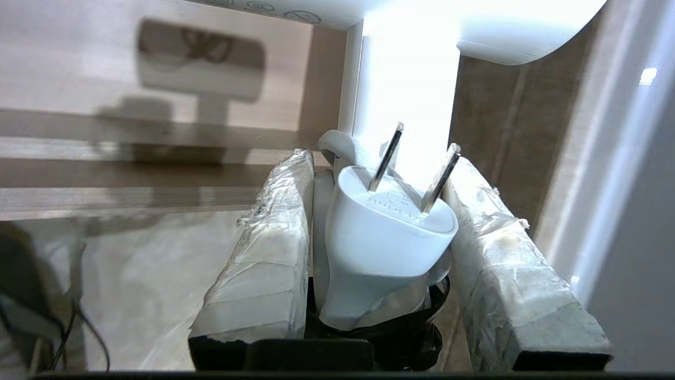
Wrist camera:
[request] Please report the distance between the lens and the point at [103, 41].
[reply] Looking through the camera, the point at [103, 41] is about 37.6 centimetres away.
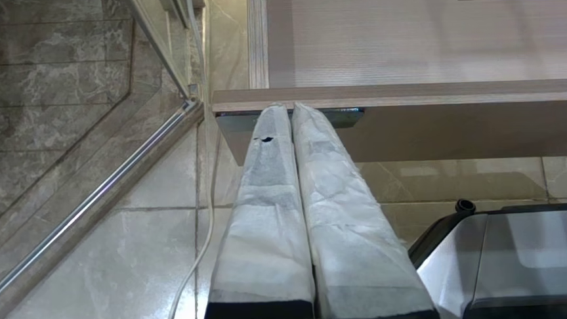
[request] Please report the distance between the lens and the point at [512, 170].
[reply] Looking through the camera, the point at [512, 170] is about 72.8 centimetres away.
